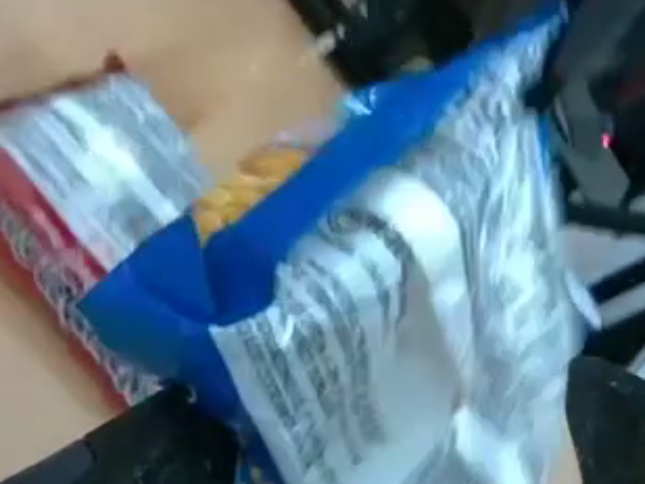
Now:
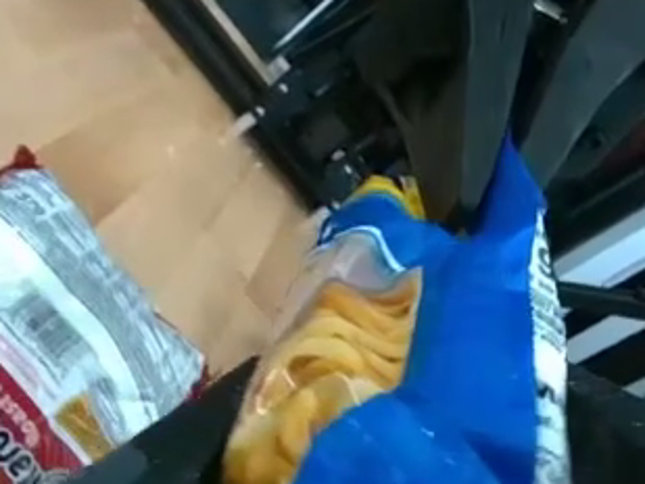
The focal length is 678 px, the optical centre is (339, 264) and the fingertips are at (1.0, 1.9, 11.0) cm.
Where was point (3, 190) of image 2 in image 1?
[96, 94]
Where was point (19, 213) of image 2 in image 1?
[113, 117]
